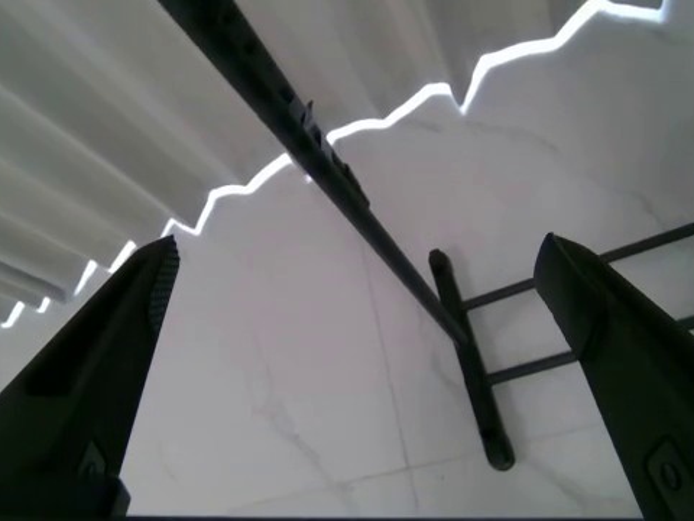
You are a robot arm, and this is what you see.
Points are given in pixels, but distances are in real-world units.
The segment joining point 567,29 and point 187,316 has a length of 112.0 cm.
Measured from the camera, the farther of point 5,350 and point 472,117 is point 5,350.
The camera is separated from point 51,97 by 95.3 cm.
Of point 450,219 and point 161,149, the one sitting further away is point 161,149.
